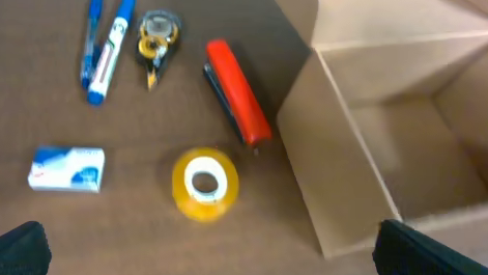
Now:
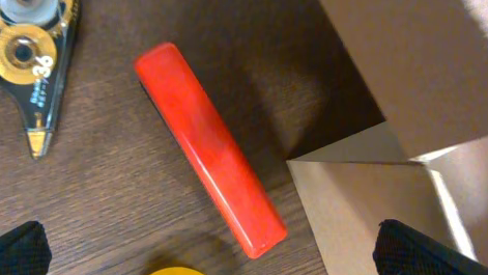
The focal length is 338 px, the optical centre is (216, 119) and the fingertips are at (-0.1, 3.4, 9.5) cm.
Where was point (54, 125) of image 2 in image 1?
[159, 78]
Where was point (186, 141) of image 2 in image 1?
[225, 76]
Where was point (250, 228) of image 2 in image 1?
[251, 123]
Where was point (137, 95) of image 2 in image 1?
[200, 76]
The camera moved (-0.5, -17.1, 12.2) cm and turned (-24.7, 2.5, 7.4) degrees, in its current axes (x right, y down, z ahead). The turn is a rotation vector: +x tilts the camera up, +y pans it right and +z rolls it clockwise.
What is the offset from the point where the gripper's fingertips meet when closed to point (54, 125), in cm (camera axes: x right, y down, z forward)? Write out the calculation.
Match in image 1: (159, 78)
Lens distortion: small
Corrected for the turn = (159, 78) rotated by (24.7, -2.5, -7.4) degrees = (117, -79)
Disparity in y = -79 - 125 = -204 px
Pixels from centre = -79 - 119 = -198 px
Depth = (focal length * move down - pixels from centre * move ahead) / disparity = (338 * (-17.1) - (-198) * 12.2) / (-204) = (-5779.8 - (-2415.6)) / (-204) = -3364.2 / (-204) = 16.5 cm
Right of the camera = (x - centre x) * depth / focal length = (54 - 216) * 16.5 / 338 = -7.9 cm
Down from the camera = (y - centre y) * depth / focal length = (125 - 119) * 16.5 / 338 = 0.3 cm
Offset = (right, down, depth) - fingertips = (-7.9, 0.3, 16.5) - (-0.1, 3.4, 9.5) = (-7.8, -3.1, 7.0) cm
If I closed now, would that point be between the fingertips? no
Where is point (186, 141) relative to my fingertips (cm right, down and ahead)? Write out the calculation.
Match in image 1: (225, 76)
Lens distortion: small
Corrected for the turn = (225, 76) rotated by (24.7, -2.5, -7.4) degrees = (193, -91)
Disparity in y = -91 - 141 = -232 px
Pixels from centre = -91 - 119 = -210 px
Depth = (focal length * move down - pixels from centre * move ahead) / disparity = (338 * (-17.1) - (-210) * 12.2) / (-232) = (-5779.8 - (-2562)) / (-232) = -3217.8 / (-232) = 13.9 cm
Right of the camera = (x - centre x) * depth / focal length = (186 - 216) * 13.9 / 338 = -1.2 cm
Down from the camera = (y - centre y) * depth / focal length = (141 - 119) * 13.9 / 338 = 0.9 cm
Offset = (right, down, depth) - fingertips = (-1.2, 0.9, 13.9) - (-0.1, 3.4, 9.5) = (-1.1, -2.5, 4.4) cm
If I closed now, would that point be between the fingertips? no
